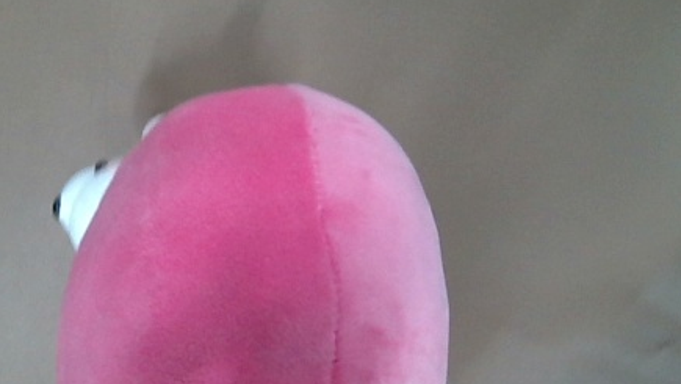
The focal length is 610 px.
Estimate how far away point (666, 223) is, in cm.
61.3
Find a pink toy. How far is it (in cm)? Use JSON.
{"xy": [254, 314], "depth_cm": 16.1}
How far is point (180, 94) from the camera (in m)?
0.541
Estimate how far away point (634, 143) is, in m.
0.571
